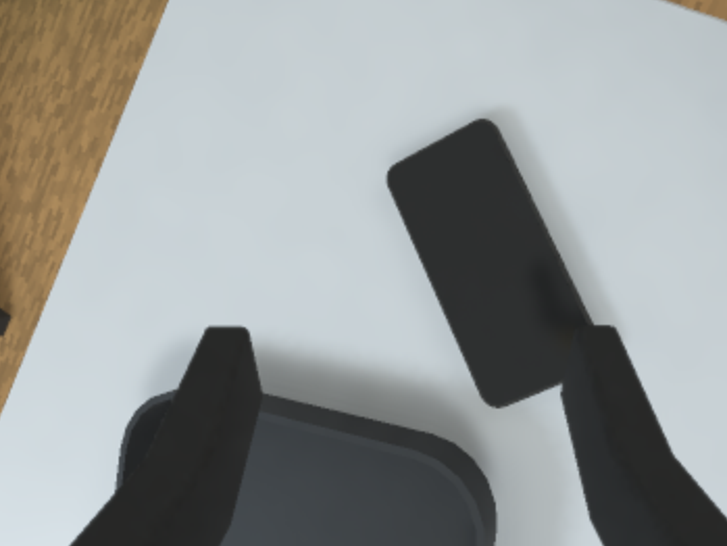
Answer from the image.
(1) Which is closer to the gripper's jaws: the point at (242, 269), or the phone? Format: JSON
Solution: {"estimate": "phone"}
